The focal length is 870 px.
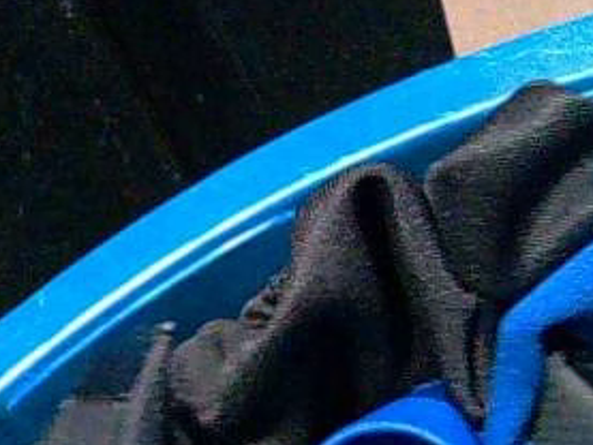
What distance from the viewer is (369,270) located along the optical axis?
10.8 cm

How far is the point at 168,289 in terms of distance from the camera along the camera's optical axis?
122 millimetres

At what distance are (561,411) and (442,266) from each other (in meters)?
0.023

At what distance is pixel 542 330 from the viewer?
0.097 metres

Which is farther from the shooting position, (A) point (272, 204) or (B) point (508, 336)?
(A) point (272, 204)

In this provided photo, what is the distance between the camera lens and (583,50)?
122 mm

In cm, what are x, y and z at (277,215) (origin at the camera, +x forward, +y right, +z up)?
(12.2, -0.3, 0.1)

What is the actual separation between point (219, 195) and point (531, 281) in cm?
5.0

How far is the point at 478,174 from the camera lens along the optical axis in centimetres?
10.2

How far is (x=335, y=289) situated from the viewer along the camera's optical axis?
10.8 centimetres

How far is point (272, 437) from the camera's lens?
11.1 cm

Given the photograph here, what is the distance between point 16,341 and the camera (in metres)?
0.126

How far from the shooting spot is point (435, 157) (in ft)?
0.382

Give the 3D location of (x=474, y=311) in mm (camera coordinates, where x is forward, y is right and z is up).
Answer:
(105, 21, -11)

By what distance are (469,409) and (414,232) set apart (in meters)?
0.022

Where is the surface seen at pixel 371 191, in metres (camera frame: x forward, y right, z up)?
(0.109, 0.009, 0.004)

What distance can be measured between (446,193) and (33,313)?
0.065 metres
